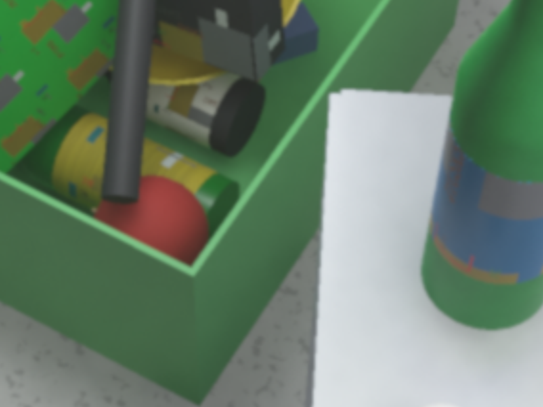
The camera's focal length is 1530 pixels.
Input: Given 1000 millimetres, is the bottle at 524,119 nearer the camera than that?
a: Yes b: No
Output: a
Input: Depth to the point at 27,109, please.
a: 1050 millimetres b: 4258 millimetres c: 2115 millimetres d: 8574 millimetres
Output: a
Input: depth from camera for the point at 301,297
a: 2354 millimetres b: 1095 millimetres c: 509 millimetres
Output: b
Input: Guess how far the point at 182,128 is from the lens.
a: 2494 millimetres b: 237 millimetres c: 519 millimetres d: 1138 millimetres
Output: d
Input: What distance separates the point at 299,243 from the camera?
a: 3283 millimetres b: 1580 millimetres c: 2278 millimetres d: 1096 millimetres
Output: d
Input: Kindly provide the distance between the bottle at 524,119 and the point at 27,109.
a: 331 millimetres b: 549 millimetres c: 913 millimetres
Output: b
